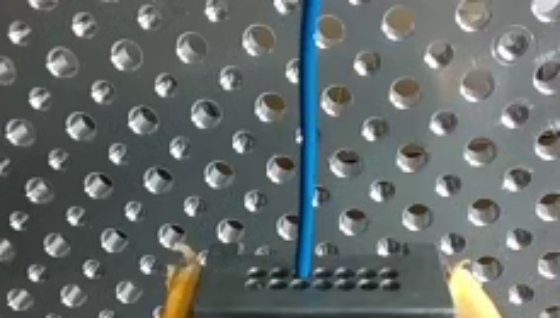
<question>Point x=466, y=142 is how far from the camera? Report lengths in cm. Number only.</question>
<answer>21.4</answer>
<question>Depth to point x=175, y=304, please. Report lengths in cm. Number only.</question>
<answer>12.6</answer>
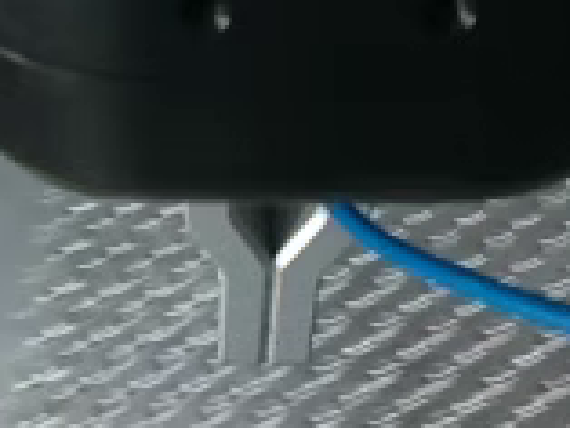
<question>Point x=96, y=415 is how far from the camera? Report lengths in cm. Number only.</question>
<answer>40.9</answer>
<question>Depth to point x=531, y=335, please. Report lengths in cm. Number only.</question>
<answer>40.7</answer>
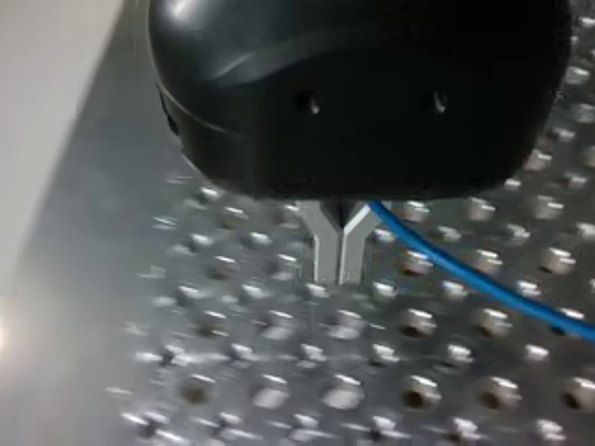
<question>Point x=450, y=372 is how far from the camera? Report lengths in cm. Number only.</question>
<answer>15.0</answer>
<question>Depth to point x=88, y=292, please. Report lengths in cm. Number only.</question>
<answer>18.1</answer>
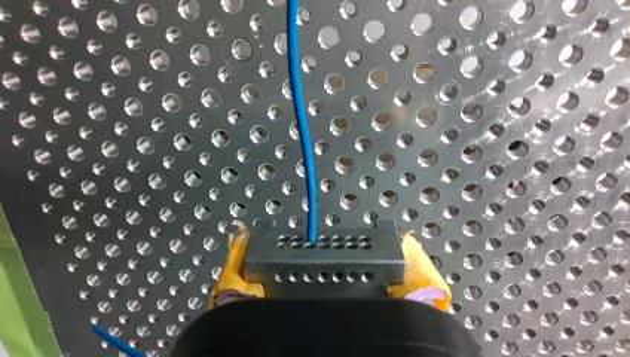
<question>Point x=379, y=88 is how far from the camera? Report lengths in cm. Number only.</question>
<answer>20.4</answer>
<question>Depth to point x=529, y=106, please. Report lengths in cm. Number only.</question>
<answer>20.0</answer>
